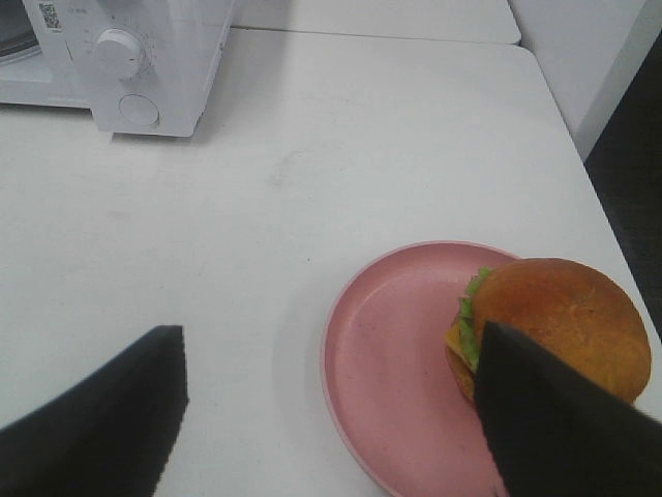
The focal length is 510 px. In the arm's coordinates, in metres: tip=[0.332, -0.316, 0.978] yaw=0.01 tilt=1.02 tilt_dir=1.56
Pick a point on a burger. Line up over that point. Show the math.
Burger: pixel (553, 325)
Going straight down, the gripper lands: below the image
Error right in the image ~ 0.124 m
Error up in the image ~ 0.075 m
Image right, in the arm's axes = (cos(yaw), sin(yaw)) = (cos(0.01), sin(0.01)) = (1.000, 0.010)
Image up, in the arm's axes = (-sin(yaw), cos(yaw)) = (-0.010, 1.000)
Move = error right * image right + error up * image up = 0.124 * (1.000, 0.010) + 0.075 * (-0.010, 1.000) = (0.123, 0.076) m
New position = tip + move = (0.332, -0.316) + (0.123, 0.076) = (0.455, -0.240) m
Distance to move = sqrt(0.123**2 + 0.076**2) = 0.145 m
Lined up already (within 0.02 m)? 0.145 >= 0.02, so no
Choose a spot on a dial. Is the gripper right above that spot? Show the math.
Dial: pixel (119, 52)
Going straight down, the gripper lands: below the image
Error right in the image ~ -0.161 m
Error up in the image ~ 0.326 m
Image right, in the arm's axes = (cos(yaw), sin(yaw)) = (cos(0.01), sin(0.01)) = (1.000, 0.010)
Image up, in the arm's axes = (-sin(yaw), cos(yaw)) = (-0.010, 1.000)
Move = error right * image right + error up * image up = -0.161 * (1.000, 0.010) + 0.326 * (-0.010, 1.000) = (-0.164, 0.324) m
New position = tip + move = (0.332, -0.316) + (-0.164, 0.324) = (0.168, 0.008) m
Distance to move = sqrt((-0.164)**2 + 0.324**2) = 0.363 m
Lined up (within 0.02 m)? 0.363 >= 0.02, so no
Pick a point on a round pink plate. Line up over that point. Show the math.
Round pink plate: pixel (388, 351)
Going straight down, the gripper lands: below the image
Error right in the image ~ 0.058 m
Error up in the image ~ 0.109 m
Image right, in the arm's axes = (cos(yaw), sin(yaw)) = (cos(0.01), sin(0.01)) = (1.000, 0.010)
Image up, in the arm's axes = (-sin(yaw), cos(yaw)) = (-0.010, 1.000)
Move = error right * image right + error up * image up = 0.058 * (1.000, 0.010) + 0.109 * (-0.010, 1.000) = (0.057, 0.110) m
New position = tip + move = (0.332, -0.316) + (0.057, 0.110) = (0.389, -0.206) m
Distance to move = sqrt(0.057**2 + 0.110**2) = 0.124 m
Lined up already (within 0.02 m)? 0.124 >= 0.02, so no
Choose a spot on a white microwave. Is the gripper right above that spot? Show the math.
White microwave: pixel (155, 63)
Going straight down, the gripper lands: below the image
Error right in the image ~ -0.139 m
Error up in the image ~ 0.340 m
Image right, in the arm's axes = (cos(yaw), sin(yaw)) = (cos(0.01), sin(0.01)) = (1.000, 0.010)
Image up, in the arm's axes = (-sin(yaw), cos(yaw)) = (-0.010, 1.000)
Move = error right * image right + error up * image up = -0.139 * (1.000, 0.010) + 0.340 * (-0.010, 1.000) = (-0.142, 0.339) m
New position = tip + move = (0.332, -0.316) + (-0.142, 0.339) = (0.190, 0.023) m
Distance to move = sqrt((-0.142)**2 + 0.339**2) = 0.368 m
Lined up (within 0.02 m)? 0.368 >= 0.02, so no
